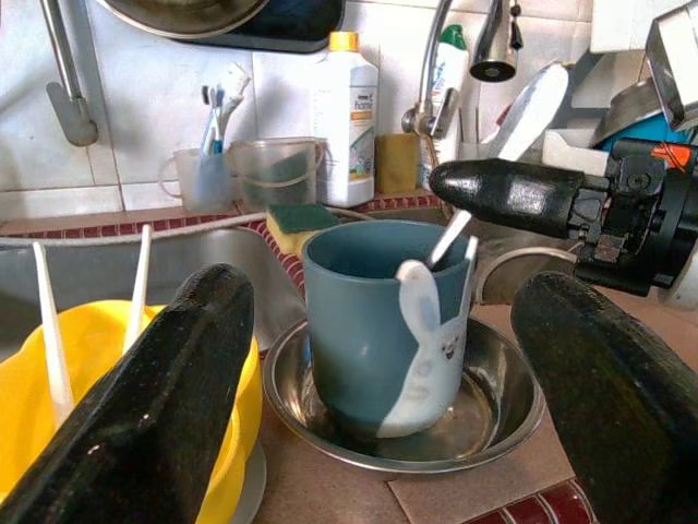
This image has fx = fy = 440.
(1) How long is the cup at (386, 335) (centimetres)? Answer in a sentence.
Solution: The maximum extent of the cup at (386, 335) is roughly 12.0 cm.
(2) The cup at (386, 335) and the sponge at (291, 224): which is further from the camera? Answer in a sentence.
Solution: Of the cup at (386, 335) and the sponge at (291, 224), the one farther from the camera is the sponge.
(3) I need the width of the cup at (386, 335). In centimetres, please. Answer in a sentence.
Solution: A gripper closing on the cup at (386, 335) needs an opening of about 7.7 cm.
